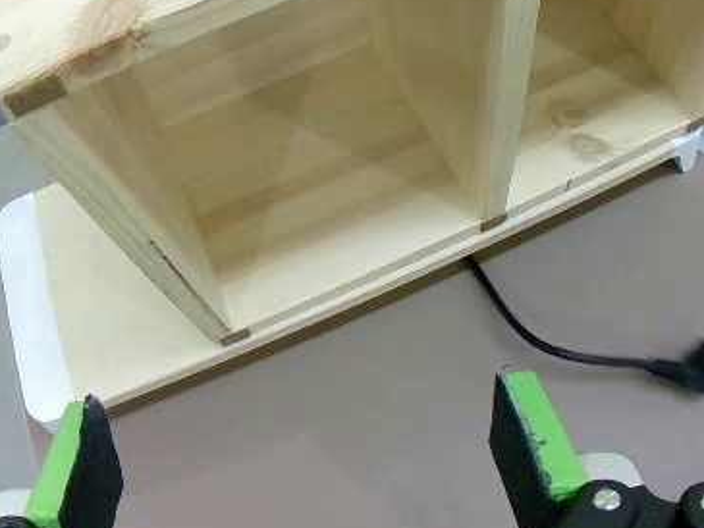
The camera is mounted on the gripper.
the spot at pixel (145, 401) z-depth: 50.8 cm
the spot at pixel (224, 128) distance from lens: 51.4 cm
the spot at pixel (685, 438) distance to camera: 45.4 cm
